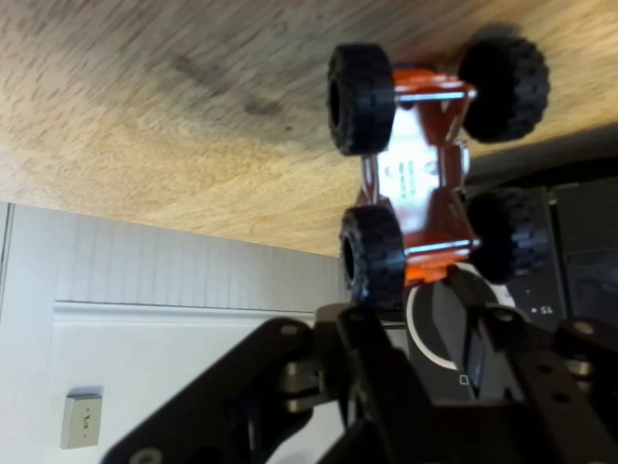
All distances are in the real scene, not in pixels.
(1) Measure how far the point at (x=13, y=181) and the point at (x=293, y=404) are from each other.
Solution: 197 millimetres
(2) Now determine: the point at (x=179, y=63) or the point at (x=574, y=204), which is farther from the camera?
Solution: the point at (x=574, y=204)
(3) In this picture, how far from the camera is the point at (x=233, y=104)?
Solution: 163 millimetres
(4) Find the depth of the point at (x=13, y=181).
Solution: 238 millimetres
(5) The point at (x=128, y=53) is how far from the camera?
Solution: 133 millimetres
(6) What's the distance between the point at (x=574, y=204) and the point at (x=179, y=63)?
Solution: 147 millimetres
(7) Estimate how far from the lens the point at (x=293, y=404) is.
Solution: 121 millimetres
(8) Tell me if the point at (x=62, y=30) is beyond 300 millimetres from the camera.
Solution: no
